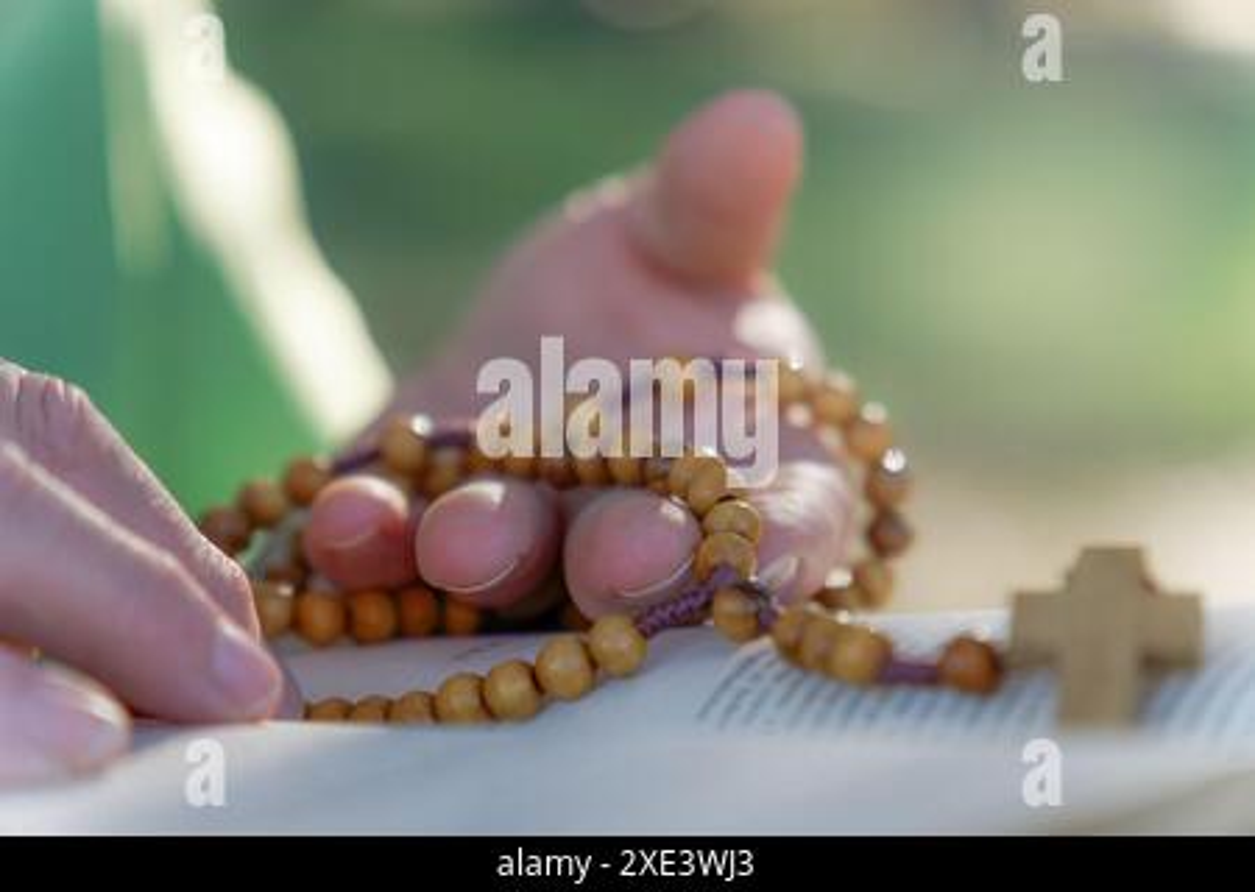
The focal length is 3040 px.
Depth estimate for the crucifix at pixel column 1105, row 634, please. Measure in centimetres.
about 39.9 centimetres

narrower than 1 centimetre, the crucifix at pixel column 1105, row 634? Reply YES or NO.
NO

